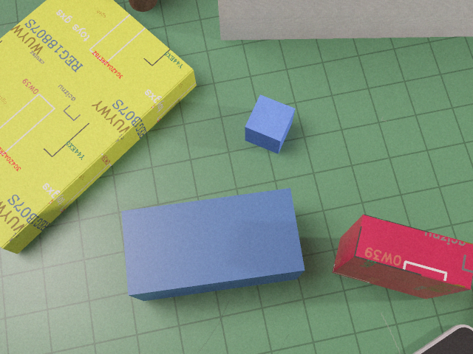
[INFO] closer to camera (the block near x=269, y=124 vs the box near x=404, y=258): The box
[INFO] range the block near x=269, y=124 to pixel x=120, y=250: 151 millimeters
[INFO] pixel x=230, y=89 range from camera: 457 millimeters
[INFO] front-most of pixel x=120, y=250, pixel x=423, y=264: Pixel x=423, y=264
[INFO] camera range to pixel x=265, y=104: 420 millimeters
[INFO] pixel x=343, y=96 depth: 454 millimeters
